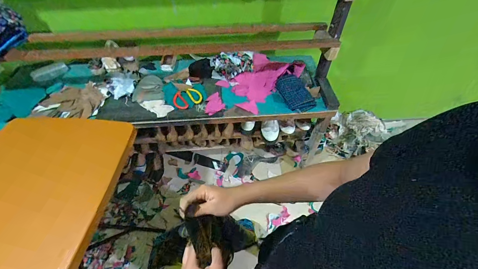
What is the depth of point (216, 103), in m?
0.996
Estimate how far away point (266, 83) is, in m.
1.042
